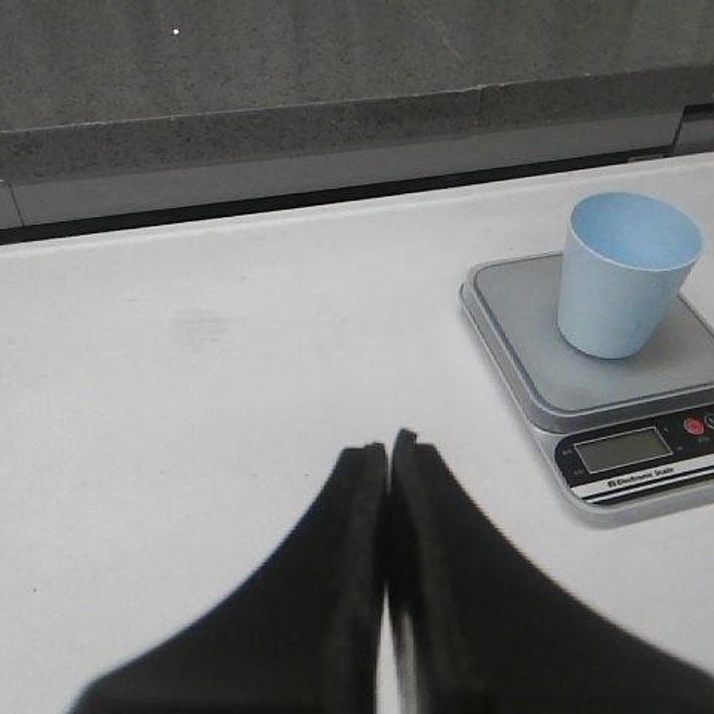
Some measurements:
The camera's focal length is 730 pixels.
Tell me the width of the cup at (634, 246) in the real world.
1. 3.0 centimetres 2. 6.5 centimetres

2

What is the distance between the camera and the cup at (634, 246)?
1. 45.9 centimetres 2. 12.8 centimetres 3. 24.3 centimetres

1

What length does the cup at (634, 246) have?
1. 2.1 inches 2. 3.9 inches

2

